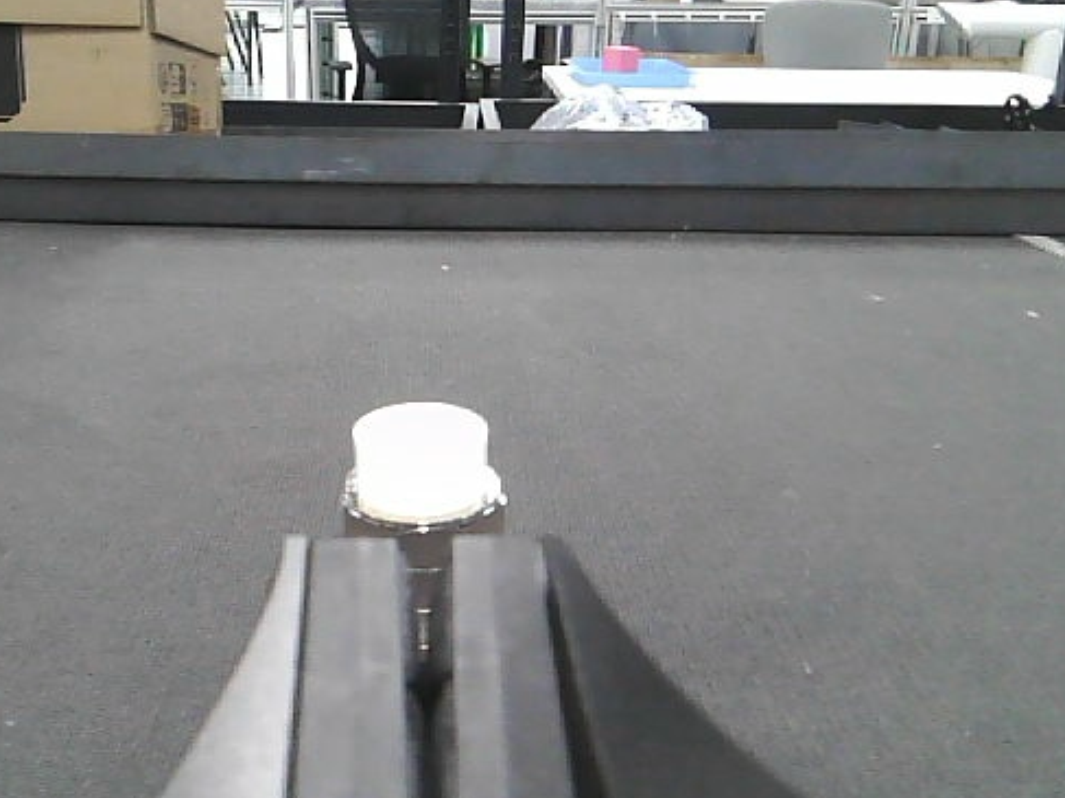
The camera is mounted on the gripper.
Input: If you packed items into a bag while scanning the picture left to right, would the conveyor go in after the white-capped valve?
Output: No
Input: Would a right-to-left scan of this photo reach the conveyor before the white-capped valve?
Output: No
